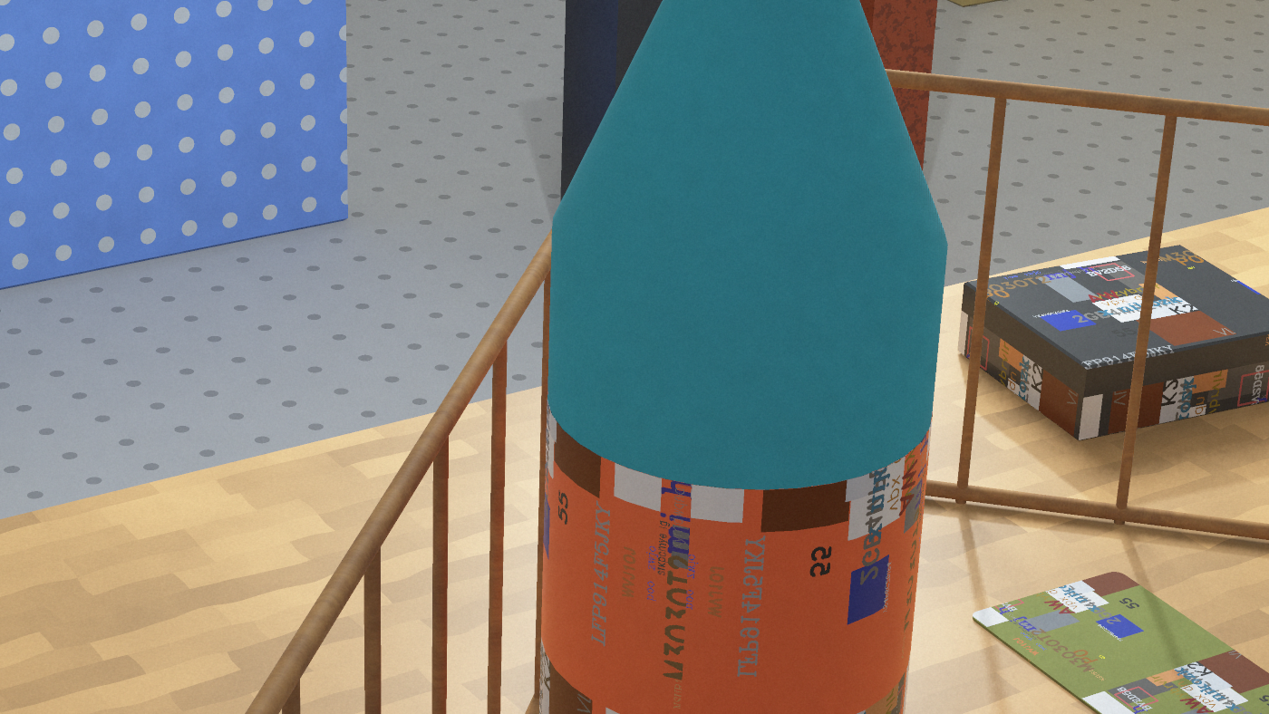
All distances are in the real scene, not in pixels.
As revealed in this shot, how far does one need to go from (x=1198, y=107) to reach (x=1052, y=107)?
288.7 centimetres

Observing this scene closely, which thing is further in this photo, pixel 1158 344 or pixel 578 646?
pixel 1158 344

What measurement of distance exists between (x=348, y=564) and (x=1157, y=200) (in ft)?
1.116

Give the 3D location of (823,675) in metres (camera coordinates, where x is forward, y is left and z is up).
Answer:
(0.527, -0.037, -0.062)

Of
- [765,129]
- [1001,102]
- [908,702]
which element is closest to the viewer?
[765,129]

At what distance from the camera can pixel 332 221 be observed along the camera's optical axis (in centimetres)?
315.1

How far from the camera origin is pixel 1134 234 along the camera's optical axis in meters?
3.214

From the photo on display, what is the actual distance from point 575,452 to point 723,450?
0.034 meters

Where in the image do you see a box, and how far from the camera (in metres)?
[1092,335], 0.871 metres

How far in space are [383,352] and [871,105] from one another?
7.770ft

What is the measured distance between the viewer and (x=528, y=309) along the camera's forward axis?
295.7 cm

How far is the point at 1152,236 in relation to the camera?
2.537 feet

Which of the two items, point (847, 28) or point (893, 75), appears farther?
point (893, 75)

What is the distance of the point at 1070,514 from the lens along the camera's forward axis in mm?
814

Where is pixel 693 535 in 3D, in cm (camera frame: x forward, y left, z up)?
(51.0, -1.1, -3.3)

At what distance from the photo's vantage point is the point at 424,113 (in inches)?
137.57

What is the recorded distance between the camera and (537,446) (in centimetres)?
84.5

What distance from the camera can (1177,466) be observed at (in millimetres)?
849
